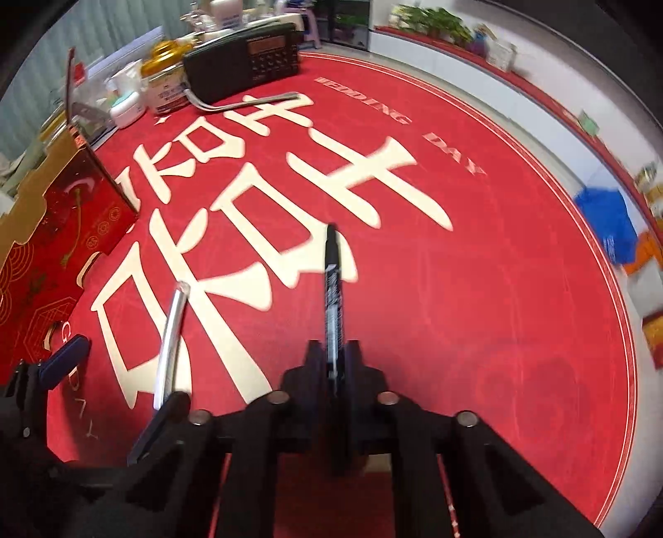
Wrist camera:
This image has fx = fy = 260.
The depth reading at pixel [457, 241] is 161 mm.
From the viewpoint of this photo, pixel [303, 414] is 76 mm away.
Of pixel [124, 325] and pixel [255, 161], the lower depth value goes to pixel [124, 325].
